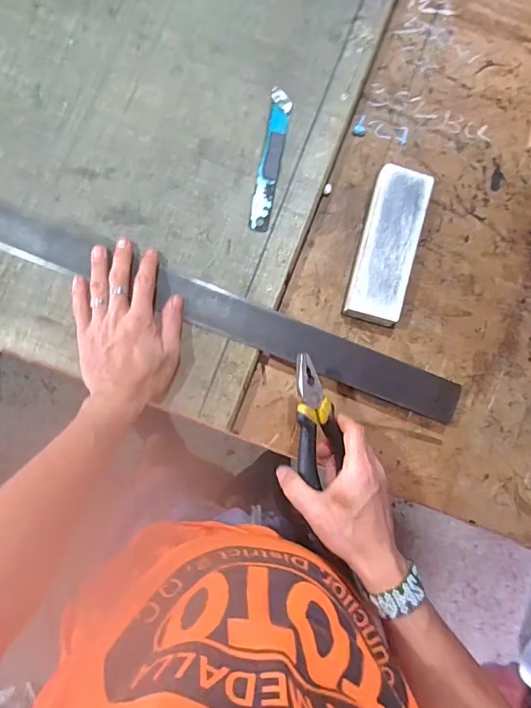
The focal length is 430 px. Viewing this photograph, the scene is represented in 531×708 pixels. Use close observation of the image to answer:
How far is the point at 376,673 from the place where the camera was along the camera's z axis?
28.7 cm

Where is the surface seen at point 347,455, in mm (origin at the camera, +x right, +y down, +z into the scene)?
(79, 97, 410)

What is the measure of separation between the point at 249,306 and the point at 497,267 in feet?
1.040

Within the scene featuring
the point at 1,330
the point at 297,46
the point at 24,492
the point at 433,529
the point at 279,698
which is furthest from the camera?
the point at 433,529

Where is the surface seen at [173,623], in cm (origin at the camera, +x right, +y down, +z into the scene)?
(-6.0, 17.6, 27.7)

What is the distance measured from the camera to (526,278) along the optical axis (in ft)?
1.756

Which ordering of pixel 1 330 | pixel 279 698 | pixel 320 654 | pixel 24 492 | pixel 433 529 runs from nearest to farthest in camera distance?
pixel 279 698 → pixel 320 654 → pixel 24 492 → pixel 1 330 → pixel 433 529

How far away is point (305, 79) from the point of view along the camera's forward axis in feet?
1.658

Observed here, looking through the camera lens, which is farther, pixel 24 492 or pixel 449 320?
pixel 449 320

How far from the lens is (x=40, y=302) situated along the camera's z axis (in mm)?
464

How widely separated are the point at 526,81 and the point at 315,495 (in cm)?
58.6

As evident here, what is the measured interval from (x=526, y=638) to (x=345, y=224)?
1.475 m

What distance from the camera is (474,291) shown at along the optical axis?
1.734ft

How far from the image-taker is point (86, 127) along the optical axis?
1.580 ft

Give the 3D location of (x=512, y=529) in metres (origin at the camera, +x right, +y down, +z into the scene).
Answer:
(0.298, 0.212, 0.514)

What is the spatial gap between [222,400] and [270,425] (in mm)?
69

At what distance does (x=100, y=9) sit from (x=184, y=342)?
403 mm

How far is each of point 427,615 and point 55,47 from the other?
690mm

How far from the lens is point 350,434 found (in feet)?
1.367

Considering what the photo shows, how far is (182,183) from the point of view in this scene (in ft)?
1.599

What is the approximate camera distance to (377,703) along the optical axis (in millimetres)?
270

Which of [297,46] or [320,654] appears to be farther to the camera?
[297,46]

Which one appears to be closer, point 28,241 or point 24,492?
point 24,492
